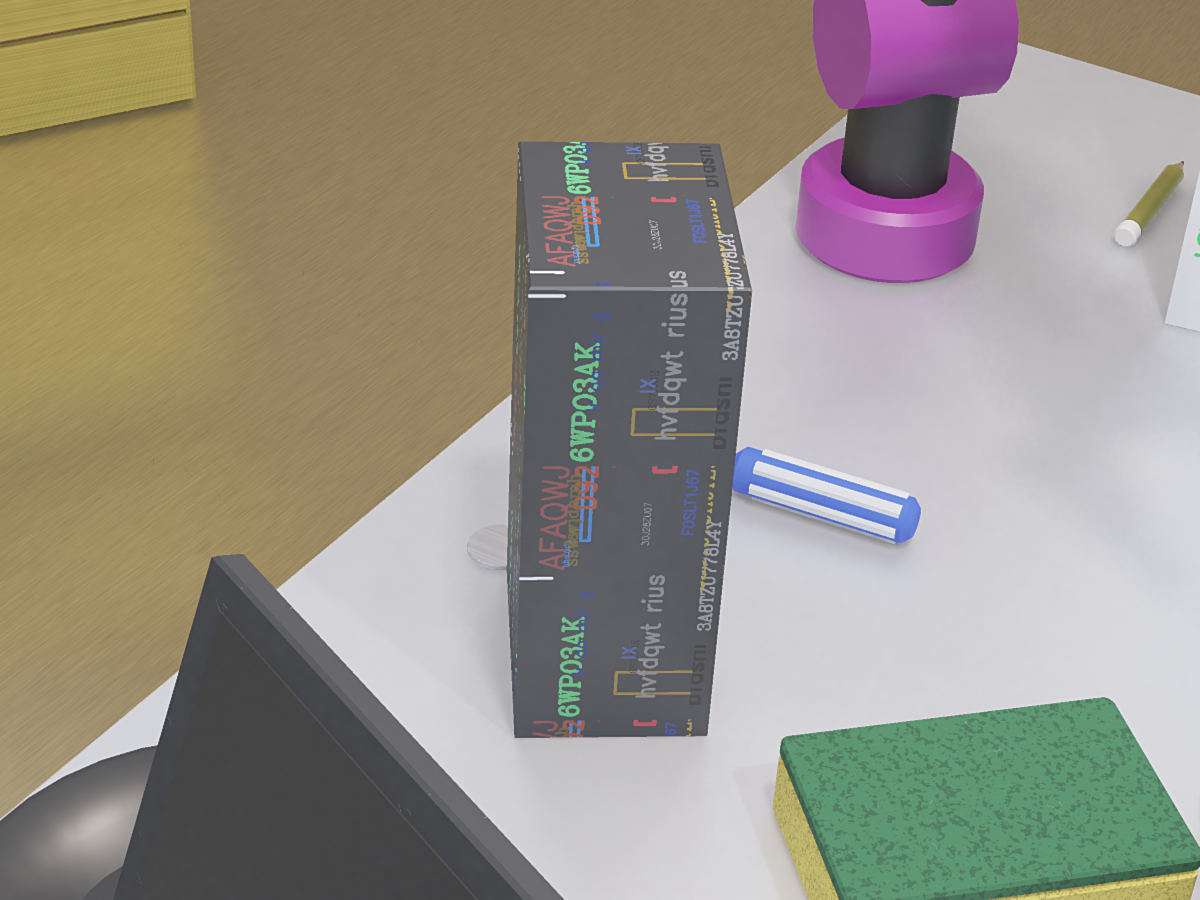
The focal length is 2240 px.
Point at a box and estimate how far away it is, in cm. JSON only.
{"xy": [621, 434], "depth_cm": 67.3}
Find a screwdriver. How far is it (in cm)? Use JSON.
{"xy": [826, 495], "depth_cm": 83.6}
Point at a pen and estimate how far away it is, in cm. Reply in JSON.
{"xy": [1149, 205], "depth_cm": 103.5}
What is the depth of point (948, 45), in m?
0.931
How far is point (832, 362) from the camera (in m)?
0.936
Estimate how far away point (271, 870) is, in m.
0.458
